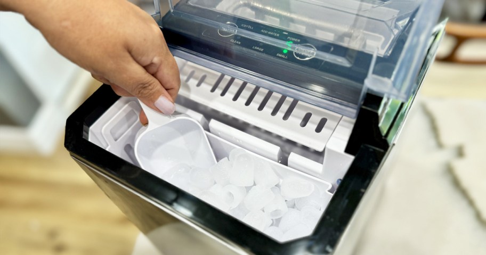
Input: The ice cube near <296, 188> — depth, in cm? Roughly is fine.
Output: 44cm
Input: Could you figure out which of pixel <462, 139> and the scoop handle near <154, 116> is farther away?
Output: pixel <462, 139>
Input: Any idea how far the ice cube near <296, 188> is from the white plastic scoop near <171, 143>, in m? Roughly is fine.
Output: 0.13m
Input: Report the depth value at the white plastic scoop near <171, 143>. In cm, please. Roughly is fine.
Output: 48cm
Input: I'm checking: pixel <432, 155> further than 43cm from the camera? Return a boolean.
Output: true
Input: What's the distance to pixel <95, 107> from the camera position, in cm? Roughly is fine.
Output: 46cm
